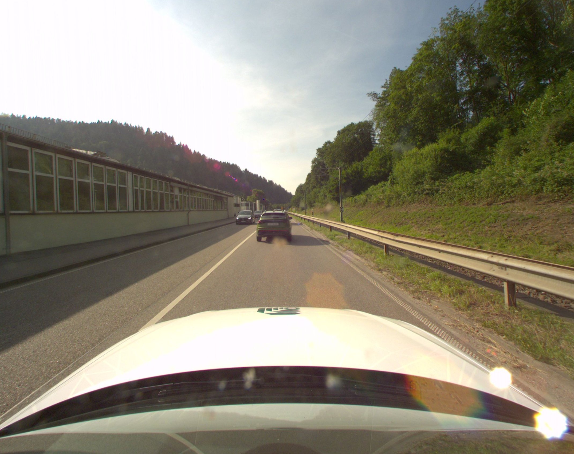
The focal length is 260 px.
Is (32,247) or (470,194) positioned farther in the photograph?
(470,194)

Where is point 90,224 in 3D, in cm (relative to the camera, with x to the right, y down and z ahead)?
(-951, -11, 1204)

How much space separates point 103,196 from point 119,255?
19.1 feet

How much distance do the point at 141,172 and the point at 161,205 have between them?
350 centimetres

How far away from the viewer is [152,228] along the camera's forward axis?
1820 cm

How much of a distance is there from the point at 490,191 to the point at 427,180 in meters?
8.27

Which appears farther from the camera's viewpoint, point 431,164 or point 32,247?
point 431,164

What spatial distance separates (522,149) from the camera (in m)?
21.8

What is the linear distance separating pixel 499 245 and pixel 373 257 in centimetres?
848

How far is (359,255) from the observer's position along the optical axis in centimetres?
840

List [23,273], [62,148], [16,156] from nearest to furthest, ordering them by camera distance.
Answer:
[23,273], [16,156], [62,148]

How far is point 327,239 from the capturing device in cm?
1300

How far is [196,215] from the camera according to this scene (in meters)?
27.9

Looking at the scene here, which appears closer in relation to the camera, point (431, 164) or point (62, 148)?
point (62, 148)

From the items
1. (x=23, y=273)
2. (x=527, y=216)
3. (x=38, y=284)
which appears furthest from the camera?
(x=527, y=216)

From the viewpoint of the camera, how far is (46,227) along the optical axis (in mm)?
9701

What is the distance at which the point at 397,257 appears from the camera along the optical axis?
7125mm

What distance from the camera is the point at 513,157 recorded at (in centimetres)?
2227

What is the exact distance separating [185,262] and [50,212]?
689 cm

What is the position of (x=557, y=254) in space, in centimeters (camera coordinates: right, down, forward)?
(988, 96, 1008)

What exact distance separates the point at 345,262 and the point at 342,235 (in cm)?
571

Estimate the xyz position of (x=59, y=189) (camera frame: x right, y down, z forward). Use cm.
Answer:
(-940, -155, 1017)

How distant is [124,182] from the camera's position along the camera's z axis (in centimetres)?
1496
